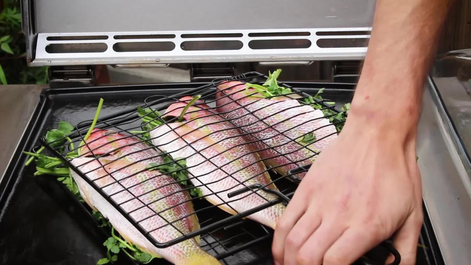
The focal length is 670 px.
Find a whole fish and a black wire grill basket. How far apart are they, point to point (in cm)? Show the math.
Whole fish: pixel (218, 159), depth ≈ 62.6 cm
Black wire grill basket: pixel (149, 154), depth ≈ 64.1 cm
Gap in the image plane ≈ 6.7 cm
Depth gap = 64.1 - 62.6 = 1.5 cm
Straight-line distance = sqrt(gap in the image plane^2 + depth gap^2) = sqrt(6.7^2 + 1.5^2) = 6.9 cm
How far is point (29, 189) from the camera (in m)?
0.641
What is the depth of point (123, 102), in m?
0.753
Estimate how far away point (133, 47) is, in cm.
73.5
